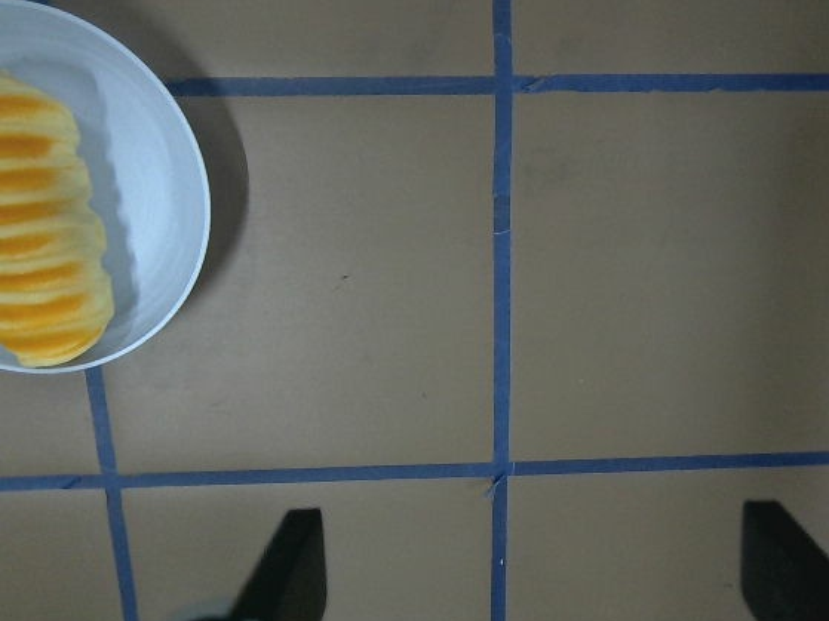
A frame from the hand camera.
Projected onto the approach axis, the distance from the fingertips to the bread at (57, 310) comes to 20cm.
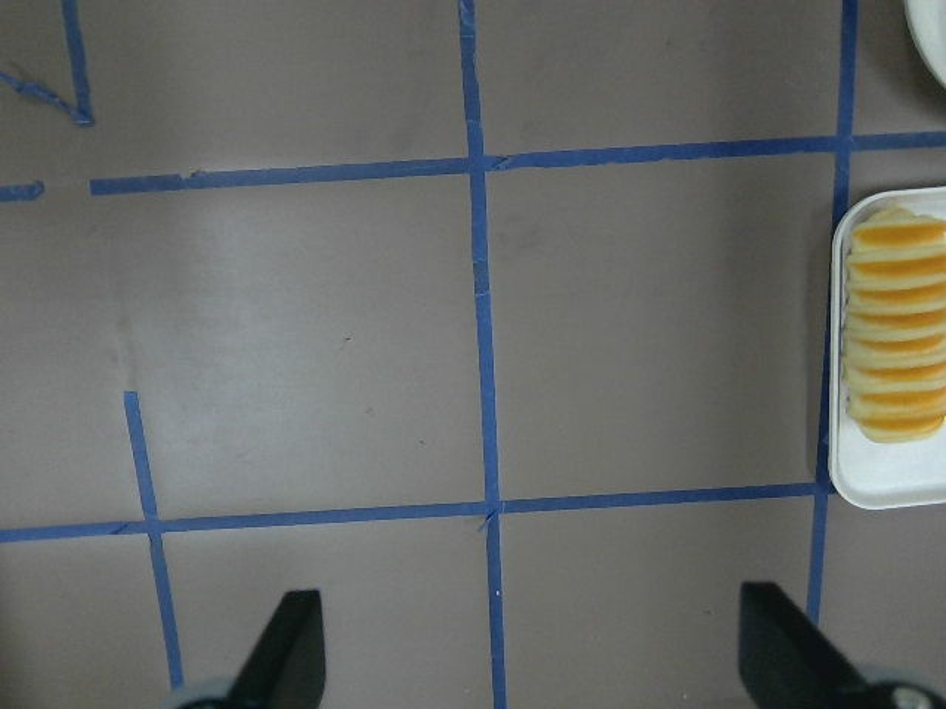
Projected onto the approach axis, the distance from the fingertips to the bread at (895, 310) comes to 27cm.
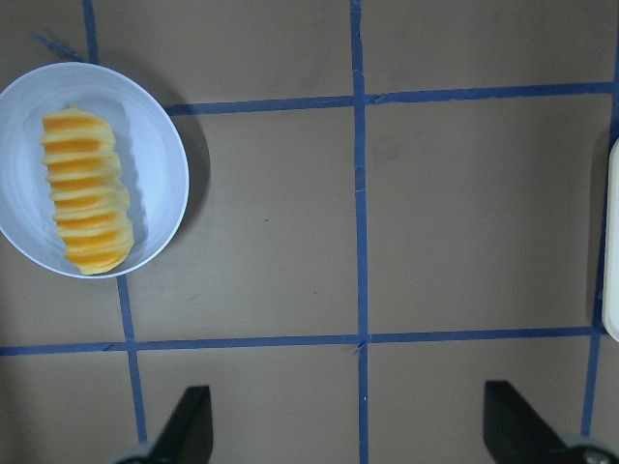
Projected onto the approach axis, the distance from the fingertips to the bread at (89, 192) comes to 25cm.
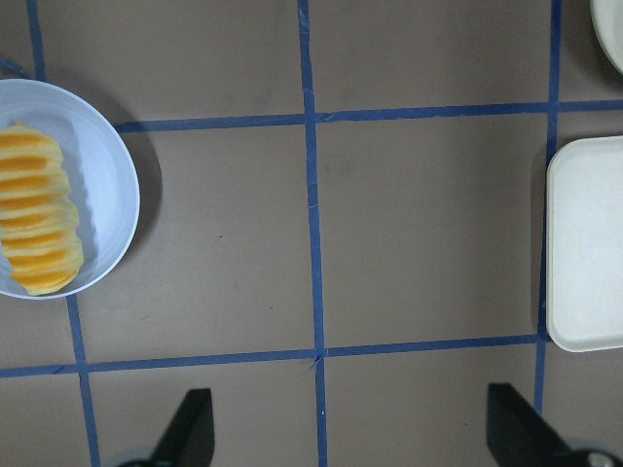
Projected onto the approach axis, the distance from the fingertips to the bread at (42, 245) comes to 24cm.
